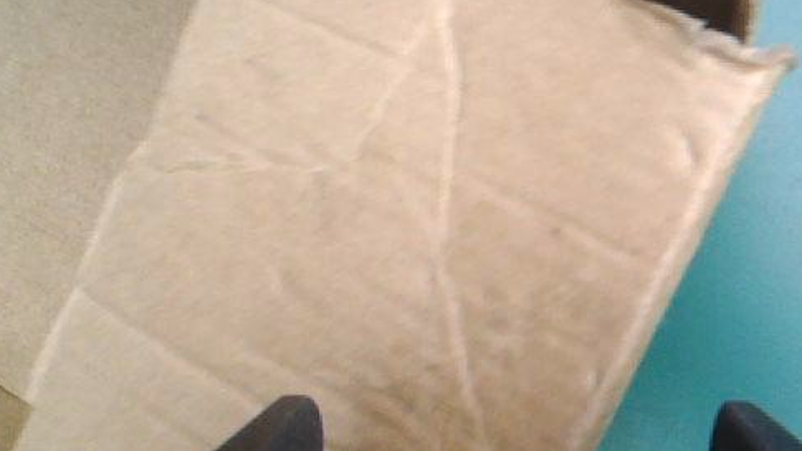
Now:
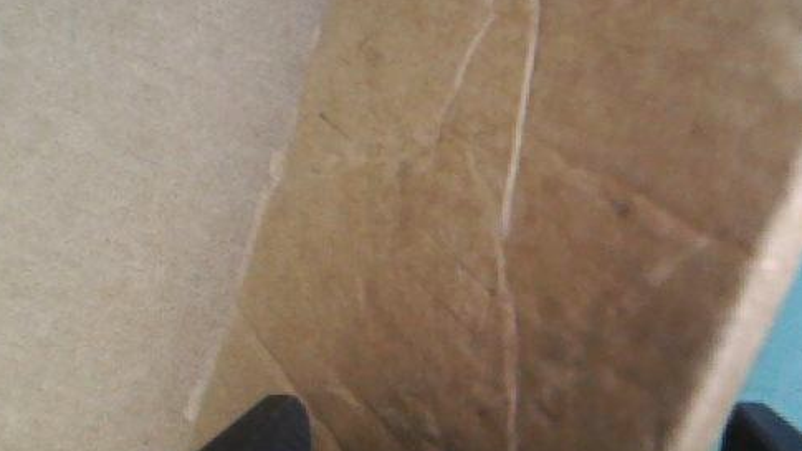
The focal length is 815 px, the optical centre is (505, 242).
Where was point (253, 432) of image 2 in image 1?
on the gripper
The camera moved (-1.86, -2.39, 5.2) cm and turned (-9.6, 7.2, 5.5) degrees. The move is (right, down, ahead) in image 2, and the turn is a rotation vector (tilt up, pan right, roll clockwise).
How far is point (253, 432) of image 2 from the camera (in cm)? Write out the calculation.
In image 1: it moves with the camera, so can't triangulate
Depth: about 10.4 cm
